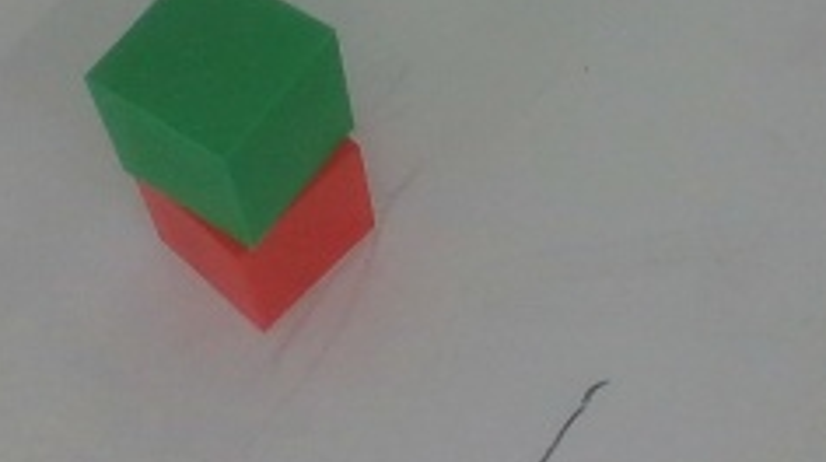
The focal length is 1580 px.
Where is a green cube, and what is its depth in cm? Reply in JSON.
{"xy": [215, 85], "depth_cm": 42.1}
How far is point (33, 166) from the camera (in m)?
0.575
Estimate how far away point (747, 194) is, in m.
0.512
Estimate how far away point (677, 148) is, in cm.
52.7
